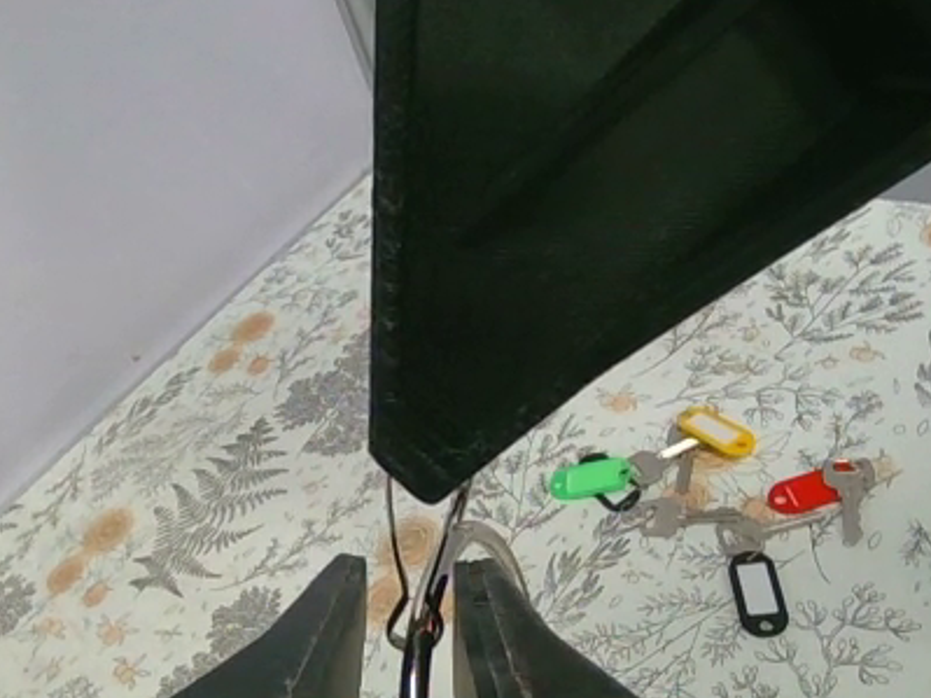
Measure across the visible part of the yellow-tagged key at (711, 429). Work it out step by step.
Physical span: about 4.4 cm
Endpoints: (683, 415), (752, 450)
Span in the image = sqrt((752 - 683)^2 + (450 - 415)^2) = 77 px
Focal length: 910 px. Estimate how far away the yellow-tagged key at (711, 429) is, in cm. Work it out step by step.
Distance = focal length * physical span / span in the image = 910 * 4.4 / 77 = 52.0 cm
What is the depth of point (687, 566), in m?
0.468
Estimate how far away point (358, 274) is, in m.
0.763
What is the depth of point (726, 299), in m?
0.593
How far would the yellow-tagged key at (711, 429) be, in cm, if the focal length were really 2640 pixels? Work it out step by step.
Distance = focal length * physical span / span in the image = 2640 * 4.4 / 77 = 150.9 cm
